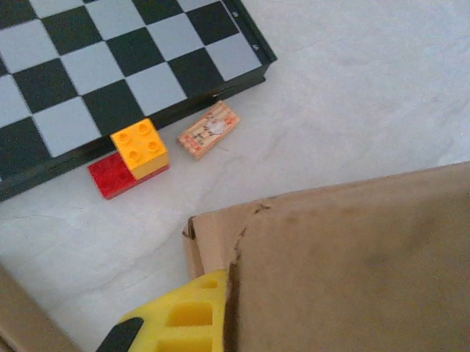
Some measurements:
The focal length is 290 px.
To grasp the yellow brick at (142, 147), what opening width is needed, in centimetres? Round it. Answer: 3
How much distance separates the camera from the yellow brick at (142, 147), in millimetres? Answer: 222
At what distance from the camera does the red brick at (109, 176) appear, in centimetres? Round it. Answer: 25
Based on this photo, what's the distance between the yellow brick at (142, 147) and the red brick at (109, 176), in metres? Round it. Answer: 0.05
